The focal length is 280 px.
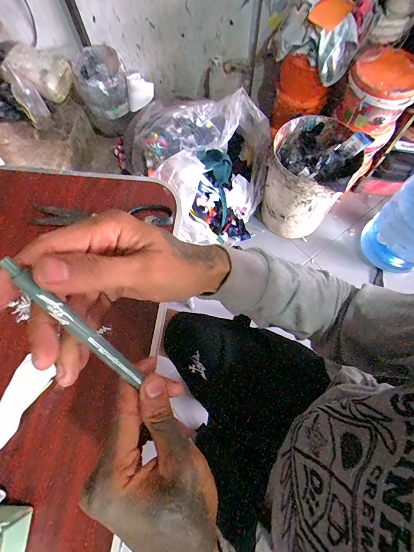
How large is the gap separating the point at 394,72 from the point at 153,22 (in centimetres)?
87.5

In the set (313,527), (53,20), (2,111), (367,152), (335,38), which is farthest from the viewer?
(2,111)

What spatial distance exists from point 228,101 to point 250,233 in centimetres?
49.5

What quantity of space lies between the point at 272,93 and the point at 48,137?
942 mm

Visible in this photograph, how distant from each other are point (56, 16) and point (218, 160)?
89.4 cm

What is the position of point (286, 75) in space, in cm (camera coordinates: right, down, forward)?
(27.1, -68.0, 95.9)

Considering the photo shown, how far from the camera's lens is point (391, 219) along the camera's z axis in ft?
3.030

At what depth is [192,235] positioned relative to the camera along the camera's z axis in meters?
1.066

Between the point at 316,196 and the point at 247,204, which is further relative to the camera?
the point at 247,204

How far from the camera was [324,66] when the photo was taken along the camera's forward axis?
2.911 ft

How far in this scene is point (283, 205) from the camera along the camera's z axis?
1.037 meters

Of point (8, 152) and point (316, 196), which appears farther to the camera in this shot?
point (8, 152)

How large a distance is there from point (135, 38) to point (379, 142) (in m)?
1.017

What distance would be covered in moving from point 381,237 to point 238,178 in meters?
0.551

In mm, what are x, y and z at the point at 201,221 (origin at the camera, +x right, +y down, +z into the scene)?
(-22, -210, 1084)

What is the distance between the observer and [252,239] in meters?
1.214

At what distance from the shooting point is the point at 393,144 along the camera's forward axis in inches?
40.35

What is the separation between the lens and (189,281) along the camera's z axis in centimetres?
20.5

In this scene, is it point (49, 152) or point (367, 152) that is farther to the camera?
point (49, 152)

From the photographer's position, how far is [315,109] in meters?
1.006

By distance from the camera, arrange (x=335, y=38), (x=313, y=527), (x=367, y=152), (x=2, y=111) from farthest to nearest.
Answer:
1. (x=2, y=111)
2. (x=367, y=152)
3. (x=335, y=38)
4. (x=313, y=527)

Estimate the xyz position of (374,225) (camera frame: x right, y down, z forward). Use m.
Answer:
(0.613, -0.186, 1.034)

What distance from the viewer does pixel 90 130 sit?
1.314m
